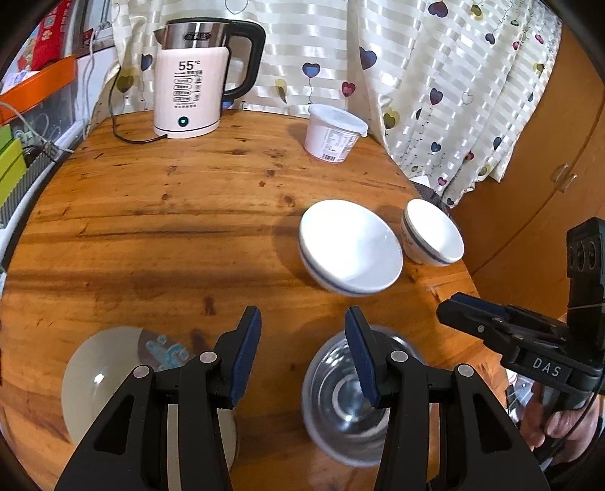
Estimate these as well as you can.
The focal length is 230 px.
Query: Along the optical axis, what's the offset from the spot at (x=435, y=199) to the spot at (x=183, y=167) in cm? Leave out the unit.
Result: -44.3
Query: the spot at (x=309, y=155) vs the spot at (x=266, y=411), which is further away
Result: spot at (x=309, y=155)
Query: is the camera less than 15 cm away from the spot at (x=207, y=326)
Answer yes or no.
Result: no
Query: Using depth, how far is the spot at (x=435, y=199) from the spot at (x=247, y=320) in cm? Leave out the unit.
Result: 87.2
